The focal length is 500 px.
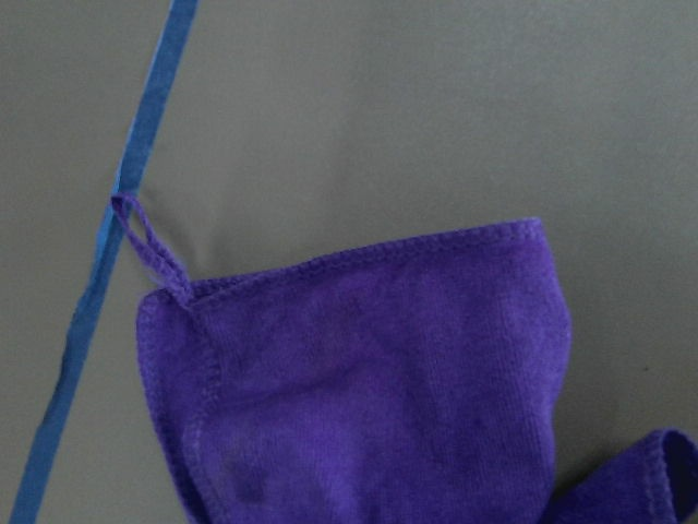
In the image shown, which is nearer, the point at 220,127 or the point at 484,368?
the point at 484,368

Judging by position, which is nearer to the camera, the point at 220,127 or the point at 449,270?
the point at 449,270

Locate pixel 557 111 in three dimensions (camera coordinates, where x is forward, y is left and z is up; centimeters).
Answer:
(17.2, -7.1, 5.1)

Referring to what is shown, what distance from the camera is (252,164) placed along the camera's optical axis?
0.181 meters

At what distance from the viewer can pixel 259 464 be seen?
0.157 meters

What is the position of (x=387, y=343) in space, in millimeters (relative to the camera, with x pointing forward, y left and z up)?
(161, -12, -26)

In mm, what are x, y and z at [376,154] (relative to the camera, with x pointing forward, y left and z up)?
(177, -9, 37)

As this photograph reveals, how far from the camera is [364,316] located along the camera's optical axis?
164mm

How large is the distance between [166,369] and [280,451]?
0.051 meters

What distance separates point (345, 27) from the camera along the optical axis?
0.586 feet

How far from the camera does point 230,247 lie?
181mm

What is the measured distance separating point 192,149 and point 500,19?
0.385 feet

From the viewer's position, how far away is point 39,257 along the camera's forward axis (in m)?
0.187

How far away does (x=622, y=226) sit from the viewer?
16.9 centimetres

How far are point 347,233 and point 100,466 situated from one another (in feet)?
0.406

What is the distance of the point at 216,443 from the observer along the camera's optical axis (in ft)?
0.528

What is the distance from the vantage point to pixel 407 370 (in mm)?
158

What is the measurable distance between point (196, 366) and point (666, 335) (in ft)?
0.521

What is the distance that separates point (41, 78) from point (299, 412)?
156mm

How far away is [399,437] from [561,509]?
0.180ft

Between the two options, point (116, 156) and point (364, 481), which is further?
point (116, 156)
